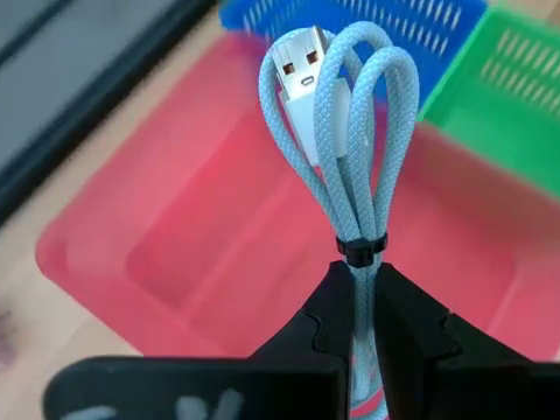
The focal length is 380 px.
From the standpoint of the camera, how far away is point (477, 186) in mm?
223

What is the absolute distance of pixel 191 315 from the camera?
25.0 cm

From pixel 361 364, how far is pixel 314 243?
6.22 inches

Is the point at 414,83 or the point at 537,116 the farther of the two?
the point at 537,116

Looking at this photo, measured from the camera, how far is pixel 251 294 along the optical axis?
249 mm

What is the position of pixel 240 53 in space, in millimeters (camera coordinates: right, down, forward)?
(-26, -107, 261)

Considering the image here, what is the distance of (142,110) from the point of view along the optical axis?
29.6 cm

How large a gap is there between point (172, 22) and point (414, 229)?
0.248 m

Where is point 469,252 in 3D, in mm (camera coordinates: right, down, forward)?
(127, 29, 242)

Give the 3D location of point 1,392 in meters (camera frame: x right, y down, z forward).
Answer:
(-0.173, 0.114, 0.250)

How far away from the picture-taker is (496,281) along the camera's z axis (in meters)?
0.235

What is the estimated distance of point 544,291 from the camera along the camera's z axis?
229mm

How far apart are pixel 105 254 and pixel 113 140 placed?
8.9 cm

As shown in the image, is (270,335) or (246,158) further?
(246,158)

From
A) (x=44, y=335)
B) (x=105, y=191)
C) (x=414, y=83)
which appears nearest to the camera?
(x=414, y=83)

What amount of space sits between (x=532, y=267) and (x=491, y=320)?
0.148 feet

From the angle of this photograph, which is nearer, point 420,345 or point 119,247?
point 420,345

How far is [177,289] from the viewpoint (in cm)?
25.5

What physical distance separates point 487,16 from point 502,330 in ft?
0.651

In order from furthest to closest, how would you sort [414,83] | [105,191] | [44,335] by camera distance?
[44,335]
[105,191]
[414,83]

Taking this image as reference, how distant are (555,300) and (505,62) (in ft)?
0.561

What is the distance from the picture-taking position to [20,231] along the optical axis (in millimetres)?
279

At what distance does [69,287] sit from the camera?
0.703 ft
